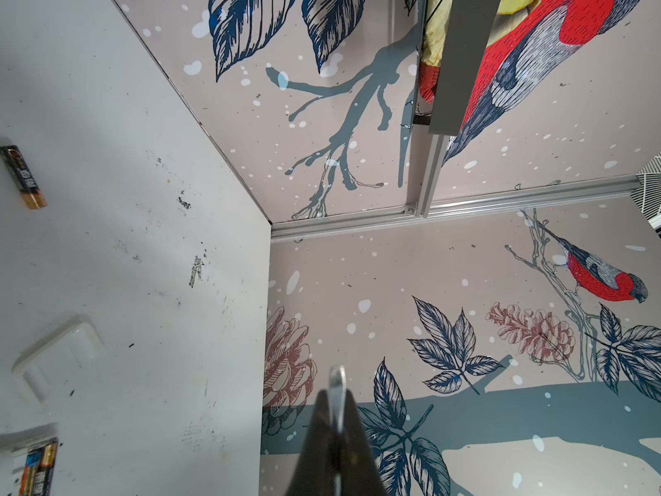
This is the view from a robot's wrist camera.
### depth from camera for the white cover @ (57, 351)
22.3 cm.

### Let me know the depth of point (138, 299).
30.4 cm.

### Compare the depth of point (509, 191) and point (91, 29). Which is farther?
Point (509, 191).

### camera to point (2, 335) distance pls
19.2 cm.

